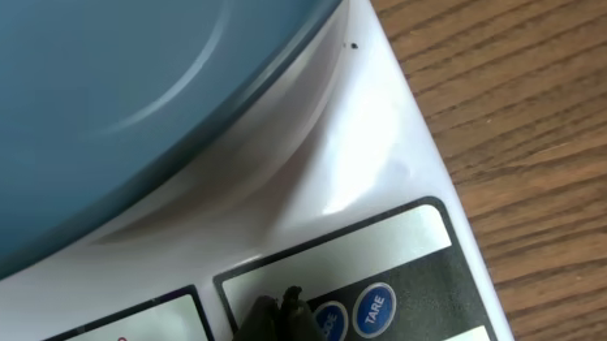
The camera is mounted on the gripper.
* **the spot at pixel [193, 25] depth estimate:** 0.114 metres.
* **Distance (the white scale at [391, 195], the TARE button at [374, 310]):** 0.032 metres.
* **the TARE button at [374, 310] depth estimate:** 0.118 metres.
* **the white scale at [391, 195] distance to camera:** 0.121 metres.
